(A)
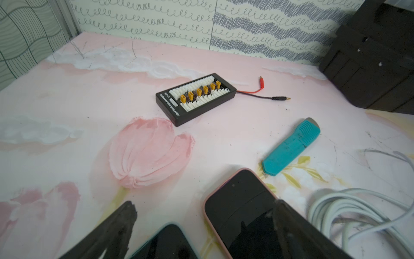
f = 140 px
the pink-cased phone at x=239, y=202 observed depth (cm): 16
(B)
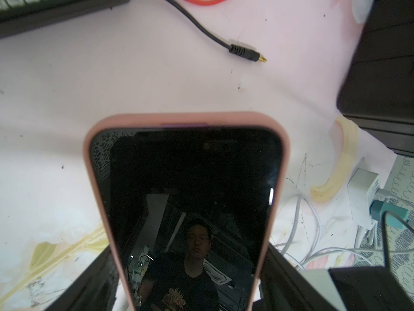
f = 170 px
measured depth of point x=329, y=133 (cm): 30
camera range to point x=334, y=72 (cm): 26
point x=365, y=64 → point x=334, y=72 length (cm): 4
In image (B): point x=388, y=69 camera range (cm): 24
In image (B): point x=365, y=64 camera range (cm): 26
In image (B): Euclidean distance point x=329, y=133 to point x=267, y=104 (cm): 16
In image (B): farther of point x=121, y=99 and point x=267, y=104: point x=267, y=104
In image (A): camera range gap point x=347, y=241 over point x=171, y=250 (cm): 3
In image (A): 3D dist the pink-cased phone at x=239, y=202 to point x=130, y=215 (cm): 11
